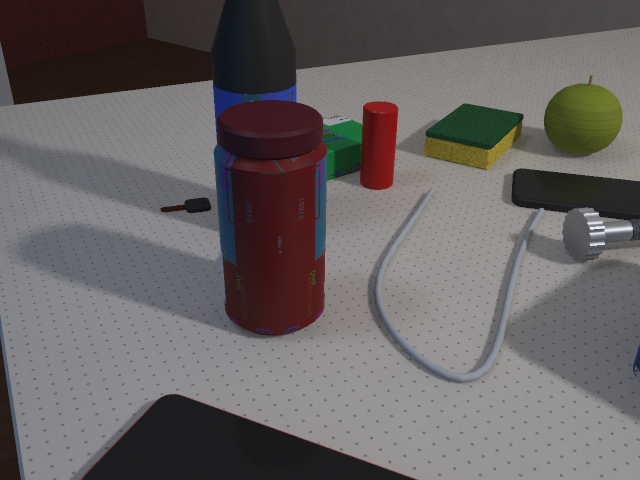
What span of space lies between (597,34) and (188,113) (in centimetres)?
75.8

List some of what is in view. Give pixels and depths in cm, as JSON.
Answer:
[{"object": "sponge", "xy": [473, 135], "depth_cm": 64.3}, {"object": "key", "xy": [190, 206], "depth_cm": 55.8}]

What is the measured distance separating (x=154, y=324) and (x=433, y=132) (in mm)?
350

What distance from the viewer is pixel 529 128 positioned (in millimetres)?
739

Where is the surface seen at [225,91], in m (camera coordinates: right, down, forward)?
(-0.065, -0.103, 0.465)

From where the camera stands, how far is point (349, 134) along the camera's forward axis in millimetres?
638

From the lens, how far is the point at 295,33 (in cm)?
351.6

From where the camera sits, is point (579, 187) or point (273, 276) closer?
point (273, 276)

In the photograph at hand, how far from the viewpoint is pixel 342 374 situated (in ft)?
1.256

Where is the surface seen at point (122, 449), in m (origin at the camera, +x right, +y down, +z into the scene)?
(-0.095, 0.100, 0.322)

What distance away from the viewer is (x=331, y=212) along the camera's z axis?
55.8 cm

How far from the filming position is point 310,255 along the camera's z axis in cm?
38.9

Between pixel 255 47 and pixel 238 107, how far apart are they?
0.273ft

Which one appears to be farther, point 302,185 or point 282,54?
point 282,54

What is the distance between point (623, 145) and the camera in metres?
0.698

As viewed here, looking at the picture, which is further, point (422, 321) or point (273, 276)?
point (422, 321)

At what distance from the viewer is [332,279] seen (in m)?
0.469

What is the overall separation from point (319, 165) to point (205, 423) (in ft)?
0.486
